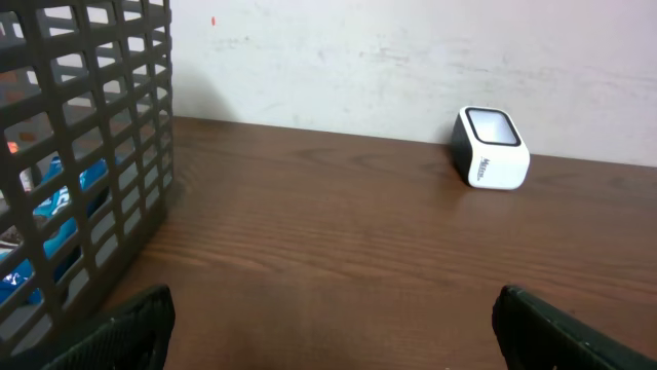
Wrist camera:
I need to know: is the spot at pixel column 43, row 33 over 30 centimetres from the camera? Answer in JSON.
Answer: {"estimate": false}
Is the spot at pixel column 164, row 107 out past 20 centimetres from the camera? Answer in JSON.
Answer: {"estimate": true}
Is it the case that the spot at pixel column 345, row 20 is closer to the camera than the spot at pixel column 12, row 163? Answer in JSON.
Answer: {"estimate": false}
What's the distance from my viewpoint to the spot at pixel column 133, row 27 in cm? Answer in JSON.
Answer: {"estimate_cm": 23.2}
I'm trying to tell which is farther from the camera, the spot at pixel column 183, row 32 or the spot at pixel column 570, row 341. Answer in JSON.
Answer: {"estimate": "spot at pixel column 183, row 32"}
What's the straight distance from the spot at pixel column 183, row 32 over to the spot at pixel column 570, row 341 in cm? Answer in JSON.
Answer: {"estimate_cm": 62.5}
